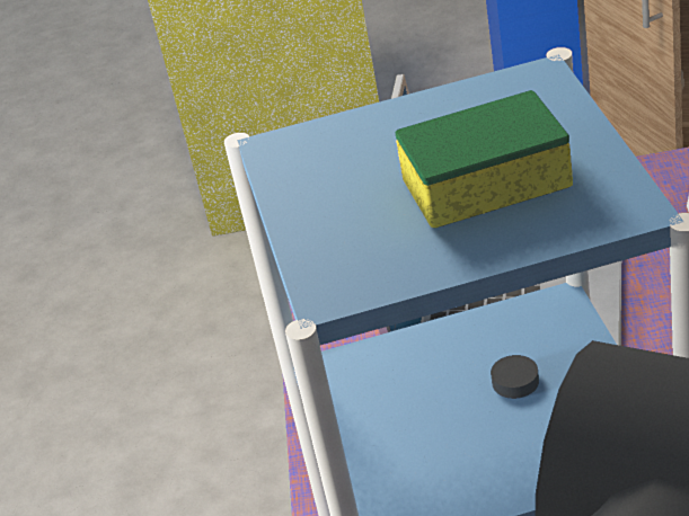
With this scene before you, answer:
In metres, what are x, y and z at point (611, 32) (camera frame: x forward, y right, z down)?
(2.519, 0.460, -0.389)

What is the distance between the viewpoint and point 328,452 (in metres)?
0.918

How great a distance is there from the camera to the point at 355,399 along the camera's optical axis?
3.684ft

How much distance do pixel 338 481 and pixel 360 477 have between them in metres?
0.125

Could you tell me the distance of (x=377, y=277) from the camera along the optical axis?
0.893 meters

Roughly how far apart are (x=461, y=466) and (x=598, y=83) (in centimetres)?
169.5

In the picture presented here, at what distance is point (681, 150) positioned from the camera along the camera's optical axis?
1697 mm

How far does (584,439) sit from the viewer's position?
587 mm

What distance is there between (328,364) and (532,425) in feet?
0.585

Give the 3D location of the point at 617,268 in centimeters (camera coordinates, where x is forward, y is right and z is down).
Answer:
(153.1, 28.5, 1.1)

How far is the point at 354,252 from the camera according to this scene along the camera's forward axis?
916 mm

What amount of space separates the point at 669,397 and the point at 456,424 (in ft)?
1.655

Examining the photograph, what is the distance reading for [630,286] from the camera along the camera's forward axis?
1.524 m

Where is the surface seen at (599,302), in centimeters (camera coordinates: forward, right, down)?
(149.4, 26.0, 4.5)

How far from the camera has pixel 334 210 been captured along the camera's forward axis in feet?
3.135

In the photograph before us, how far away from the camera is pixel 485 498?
1023 mm
